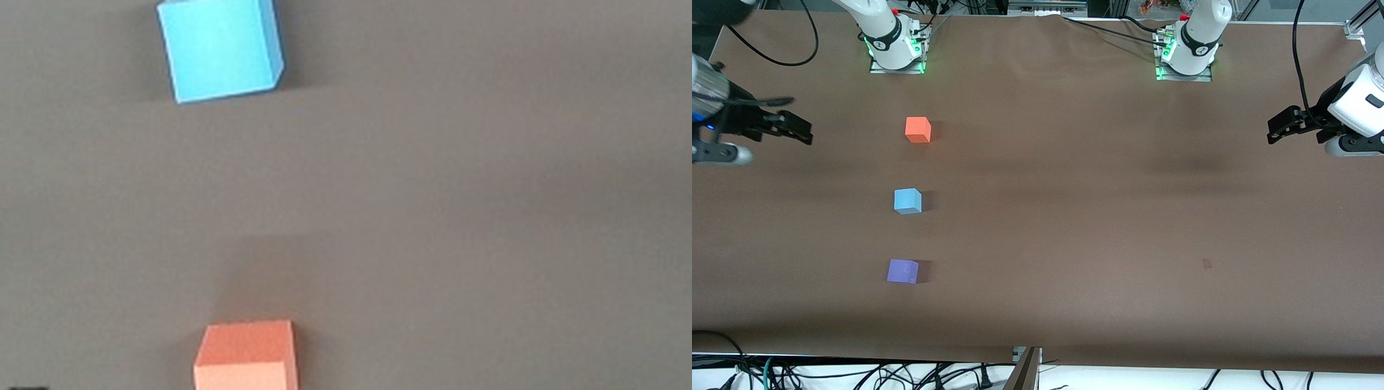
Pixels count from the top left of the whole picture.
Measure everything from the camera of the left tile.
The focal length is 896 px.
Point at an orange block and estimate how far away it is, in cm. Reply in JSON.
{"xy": [243, 386], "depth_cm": 59.0}
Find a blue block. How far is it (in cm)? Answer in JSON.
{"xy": [220, 40], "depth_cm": 53.1}
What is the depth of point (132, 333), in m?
0.64
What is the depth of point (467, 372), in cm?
65.7
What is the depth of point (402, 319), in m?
0.65
